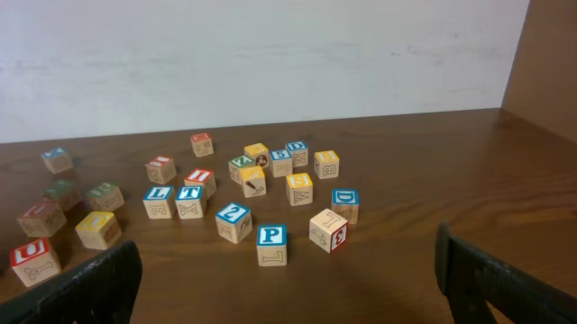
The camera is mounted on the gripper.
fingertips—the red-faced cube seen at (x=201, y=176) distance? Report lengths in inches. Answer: 12.8
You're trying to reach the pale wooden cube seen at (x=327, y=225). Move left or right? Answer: right
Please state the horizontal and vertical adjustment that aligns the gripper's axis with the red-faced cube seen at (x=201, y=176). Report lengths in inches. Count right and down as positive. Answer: -4.6, 4.5
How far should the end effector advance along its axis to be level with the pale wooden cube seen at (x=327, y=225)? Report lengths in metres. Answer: 0.181
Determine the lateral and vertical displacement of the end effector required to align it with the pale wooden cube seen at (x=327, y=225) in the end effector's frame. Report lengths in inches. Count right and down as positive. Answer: 1.7, 4.7
